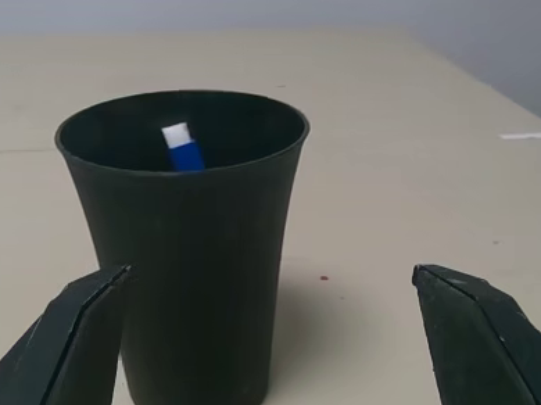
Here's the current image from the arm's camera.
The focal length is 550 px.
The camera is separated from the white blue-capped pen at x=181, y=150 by 8.3 inches.
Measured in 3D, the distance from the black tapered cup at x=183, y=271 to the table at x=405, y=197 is 10.4 inches.
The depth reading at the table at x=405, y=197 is 15.7 inches.
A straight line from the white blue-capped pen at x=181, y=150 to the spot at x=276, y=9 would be 43.0 inches long.
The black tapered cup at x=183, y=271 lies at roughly 6.5 inches from the camera.
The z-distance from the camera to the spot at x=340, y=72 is 28.4 inches.
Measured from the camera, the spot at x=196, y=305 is 6.8 inches away.
